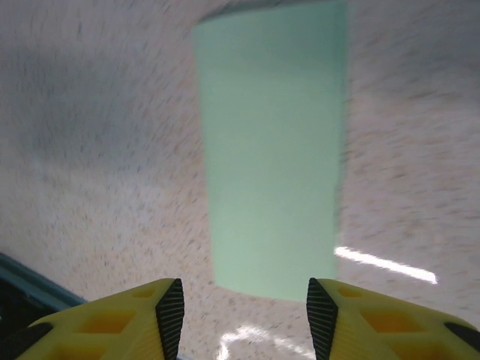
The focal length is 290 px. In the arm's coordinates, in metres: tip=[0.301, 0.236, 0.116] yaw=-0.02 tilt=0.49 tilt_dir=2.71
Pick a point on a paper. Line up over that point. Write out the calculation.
Paper: at (274, 142)
Spot straight below the gripper: (320, 194)
Gap right in the image ≈ -0.031 m
Gap up in the image ≈ 0.032 m
Image right, in the arm's axes = (cos(yaw), sin(yaw)) = (cos(-0.02), sin(-0.02)) = (1.000, -0.020)
Image up, in the arm's axes = (-sin(yaw), cos(yaw)) = (0.020, 1.000)
Move = gap right × image right + gap up × image up = -0.031 × (1.000, -0.020) + 0.032 × (0.020, 1.000) = (-0.030, 0.033) m
Goal = tip + move = (0.301, 0.236) + (-0.030, 0.033) = (0.271, 0.269) m
Length of the move = √((-0.030)² + 0.033²) = 0.045 m
Already lined up (within 0.02 m)? 0.045 ≥ 0.02, so no
